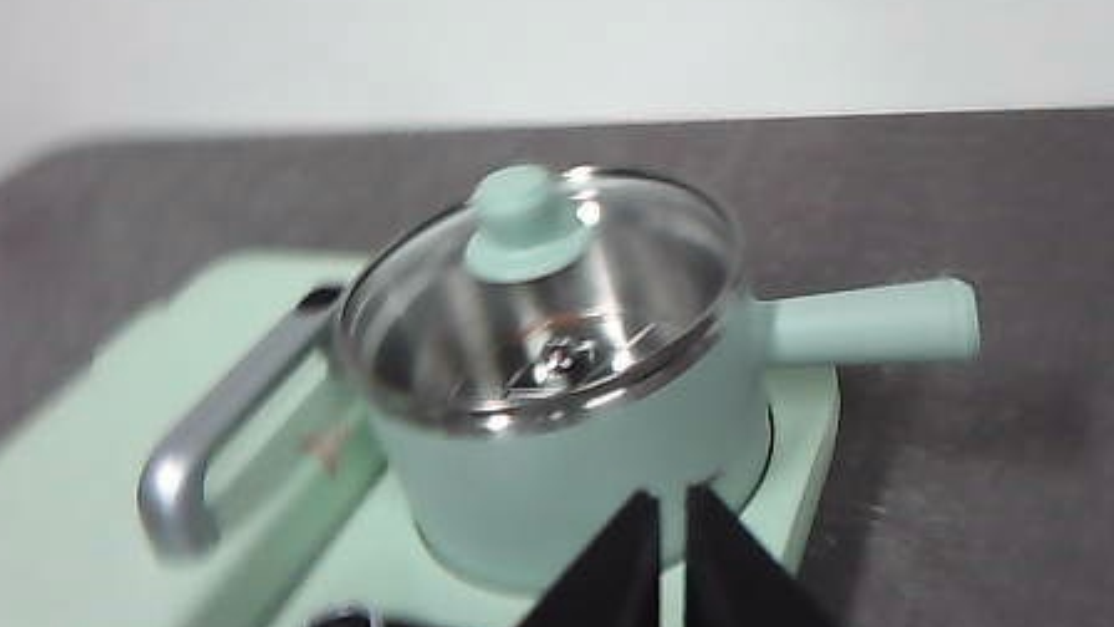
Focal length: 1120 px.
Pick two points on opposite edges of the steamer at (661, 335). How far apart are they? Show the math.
Real size ≈ 15.4 cm
Edges: (583, 166), (740, 508)
Apparent size = √((740 - 583)² + (508 - 166)²) = 376 px
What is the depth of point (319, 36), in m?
0.920
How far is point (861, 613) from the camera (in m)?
0.447
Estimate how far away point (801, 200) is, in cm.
72.0
